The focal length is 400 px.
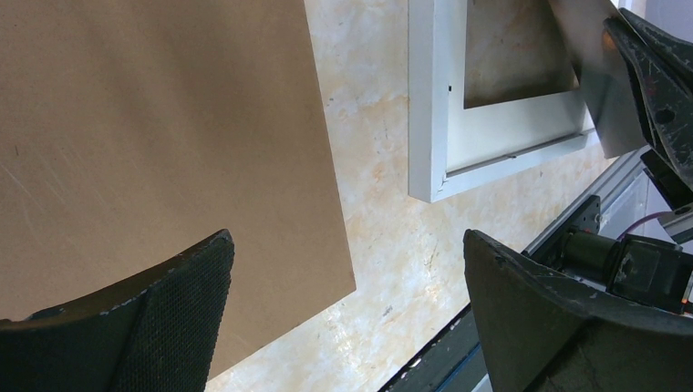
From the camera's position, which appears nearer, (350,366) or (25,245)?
(25,245)

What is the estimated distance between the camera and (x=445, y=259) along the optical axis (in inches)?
15.54

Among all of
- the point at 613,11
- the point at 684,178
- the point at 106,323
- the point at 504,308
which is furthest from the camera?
the point at 613,11

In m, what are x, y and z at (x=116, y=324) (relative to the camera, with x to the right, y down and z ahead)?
(-0.043, 0.024, 0.074)

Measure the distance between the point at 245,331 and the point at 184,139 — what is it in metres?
0.137

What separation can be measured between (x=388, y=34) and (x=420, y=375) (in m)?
0.336

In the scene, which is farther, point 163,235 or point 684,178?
point 163,235

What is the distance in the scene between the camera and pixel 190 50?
0.207 meters

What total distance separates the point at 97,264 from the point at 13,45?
0.354ft

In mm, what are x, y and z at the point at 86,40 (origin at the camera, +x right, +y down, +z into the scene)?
(-120, -72, 179)

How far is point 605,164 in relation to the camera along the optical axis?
23.13 inches

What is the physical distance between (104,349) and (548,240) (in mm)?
544

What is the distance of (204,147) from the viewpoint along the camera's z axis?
224mm

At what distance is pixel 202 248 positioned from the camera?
0.400 feet

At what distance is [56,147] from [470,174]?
291 mm

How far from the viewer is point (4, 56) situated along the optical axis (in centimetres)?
16.4

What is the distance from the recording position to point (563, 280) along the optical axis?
0.096 metres

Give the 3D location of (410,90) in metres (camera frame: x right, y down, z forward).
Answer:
(0.050, -0.083, 0.307)

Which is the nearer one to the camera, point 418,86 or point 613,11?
point 613,11

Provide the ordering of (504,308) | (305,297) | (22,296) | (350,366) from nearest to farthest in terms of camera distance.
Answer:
(504,308)
(22,296)
(305,297)
(350,366)

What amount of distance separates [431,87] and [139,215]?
0.211m

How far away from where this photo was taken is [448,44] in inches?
11.32

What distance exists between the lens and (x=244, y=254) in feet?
0.839
